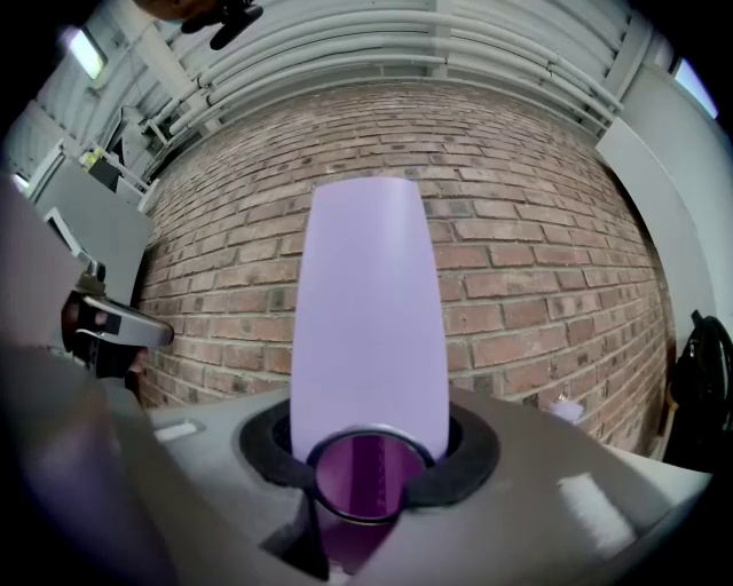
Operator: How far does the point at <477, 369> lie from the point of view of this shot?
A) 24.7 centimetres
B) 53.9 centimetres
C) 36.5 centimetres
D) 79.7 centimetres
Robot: A
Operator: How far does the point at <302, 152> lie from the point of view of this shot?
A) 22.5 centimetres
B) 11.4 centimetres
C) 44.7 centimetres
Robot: C
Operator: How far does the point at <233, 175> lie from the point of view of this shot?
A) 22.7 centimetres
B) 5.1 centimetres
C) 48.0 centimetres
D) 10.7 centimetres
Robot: C
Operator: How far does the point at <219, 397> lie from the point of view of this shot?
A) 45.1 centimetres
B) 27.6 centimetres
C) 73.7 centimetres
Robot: B
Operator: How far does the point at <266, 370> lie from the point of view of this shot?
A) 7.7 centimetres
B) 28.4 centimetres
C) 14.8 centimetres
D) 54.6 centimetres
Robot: B
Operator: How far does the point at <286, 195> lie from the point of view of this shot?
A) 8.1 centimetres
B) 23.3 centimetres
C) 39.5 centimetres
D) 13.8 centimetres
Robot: C
